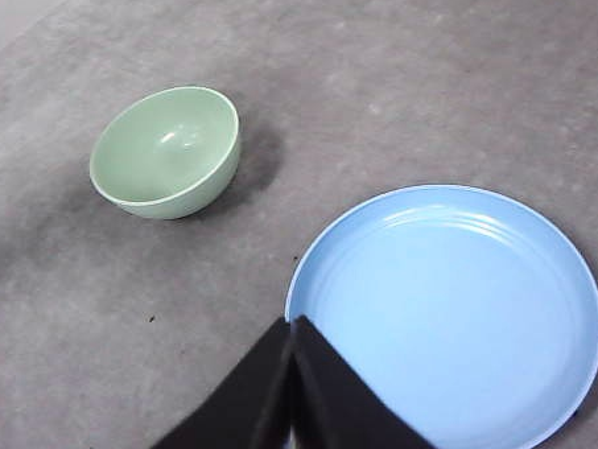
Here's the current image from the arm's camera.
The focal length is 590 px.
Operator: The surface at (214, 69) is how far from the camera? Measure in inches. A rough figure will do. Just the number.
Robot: 26
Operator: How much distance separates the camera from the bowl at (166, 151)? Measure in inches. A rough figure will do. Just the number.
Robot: 23
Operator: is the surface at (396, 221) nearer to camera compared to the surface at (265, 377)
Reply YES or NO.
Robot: NO
